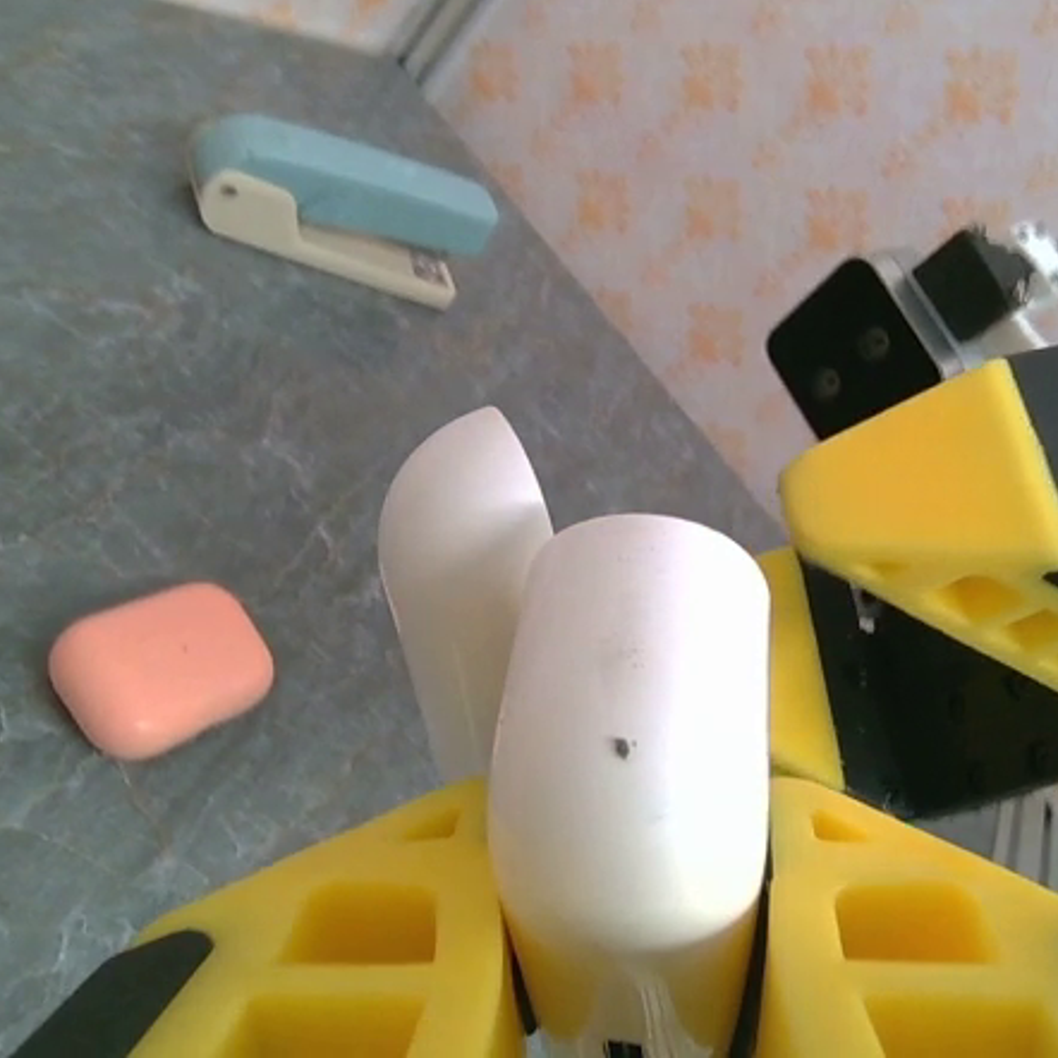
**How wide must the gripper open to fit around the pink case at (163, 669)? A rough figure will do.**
about 6 cm

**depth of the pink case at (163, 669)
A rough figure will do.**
about 27 cm

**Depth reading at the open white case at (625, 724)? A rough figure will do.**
about 6 cm

